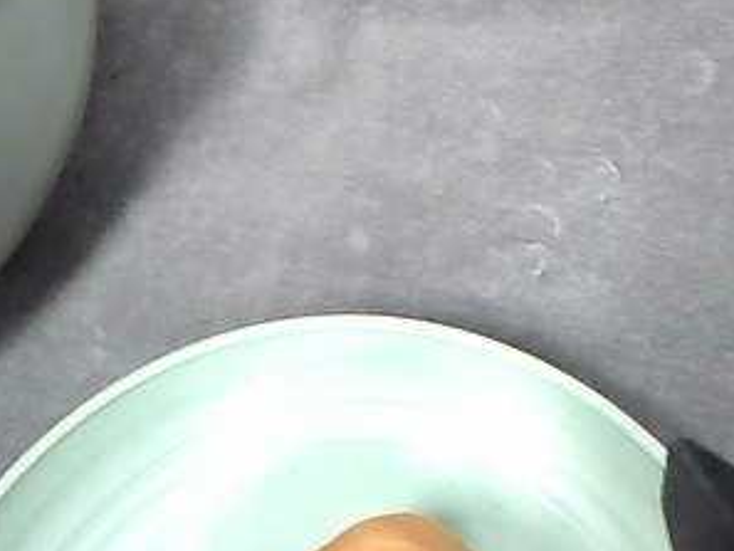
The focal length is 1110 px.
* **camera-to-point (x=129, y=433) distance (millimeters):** 277
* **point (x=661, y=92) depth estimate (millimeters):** 316
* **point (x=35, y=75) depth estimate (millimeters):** 285
